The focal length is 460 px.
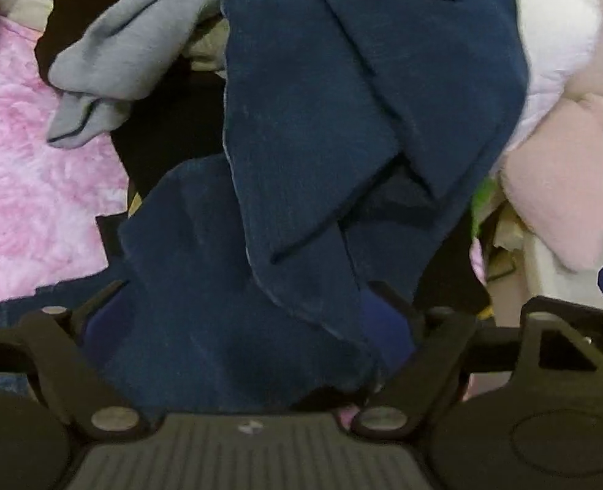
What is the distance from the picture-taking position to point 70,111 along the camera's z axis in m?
0.263

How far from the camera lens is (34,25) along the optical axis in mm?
501

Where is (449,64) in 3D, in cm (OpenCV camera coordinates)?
(10.3, -11.8, 28.4)

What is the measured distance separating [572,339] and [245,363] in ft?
0.737

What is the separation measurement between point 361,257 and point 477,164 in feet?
0.402

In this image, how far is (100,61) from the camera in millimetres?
242

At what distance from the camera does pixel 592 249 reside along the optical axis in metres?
0.510

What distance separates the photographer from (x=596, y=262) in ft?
1.705

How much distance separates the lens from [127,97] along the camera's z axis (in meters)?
0.252

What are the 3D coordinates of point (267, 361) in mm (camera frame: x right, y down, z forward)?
(-20, 72, 279)

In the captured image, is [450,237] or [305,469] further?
[450,237]

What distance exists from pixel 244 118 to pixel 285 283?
8.7cm

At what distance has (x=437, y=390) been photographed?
7.4 centimetres

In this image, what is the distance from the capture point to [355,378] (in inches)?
10.40

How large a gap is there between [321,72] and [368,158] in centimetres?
5.6

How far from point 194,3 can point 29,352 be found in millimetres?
236

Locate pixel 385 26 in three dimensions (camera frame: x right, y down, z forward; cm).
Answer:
(5.7, -13.6, 26.7)

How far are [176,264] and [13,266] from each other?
20.9 centimetres

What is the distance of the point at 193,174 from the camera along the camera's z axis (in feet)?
0.819

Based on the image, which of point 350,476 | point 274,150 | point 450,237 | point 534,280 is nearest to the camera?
point 350,476

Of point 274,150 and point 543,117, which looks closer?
point 274,150

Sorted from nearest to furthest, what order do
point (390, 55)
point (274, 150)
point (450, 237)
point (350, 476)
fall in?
1. point (350, 476)
2. point (274, 150)
3. point (390, 55)
4. point (450, 237)
